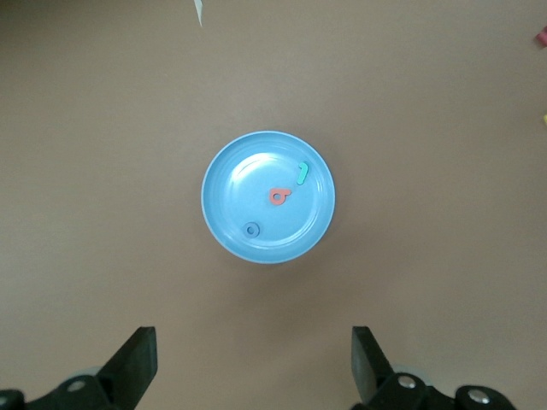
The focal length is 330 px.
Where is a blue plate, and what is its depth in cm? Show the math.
Position in the image: (268, 185)
Opposite edges: (202, 196), (334, 196)
Span in the image = 334 − 202 = 132 px
Actual span ≈ 19.7 cm
Depth = focal length × actual span / span in the image = 330 × 19.7 / 132 = 49.2 cm
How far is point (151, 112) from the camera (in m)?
0.497
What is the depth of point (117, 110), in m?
0.495
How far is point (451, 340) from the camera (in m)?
0.550
